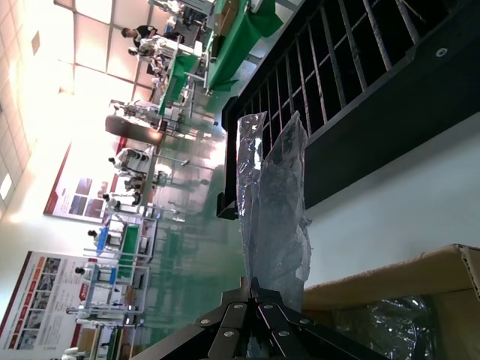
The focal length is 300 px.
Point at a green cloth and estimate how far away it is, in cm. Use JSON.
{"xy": [184, 63], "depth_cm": 530.7}
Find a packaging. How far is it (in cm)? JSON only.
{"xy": [444, 274], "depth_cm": 28.1}
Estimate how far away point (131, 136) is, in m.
7.165
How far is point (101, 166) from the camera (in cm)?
725.3
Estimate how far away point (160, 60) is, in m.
5.833
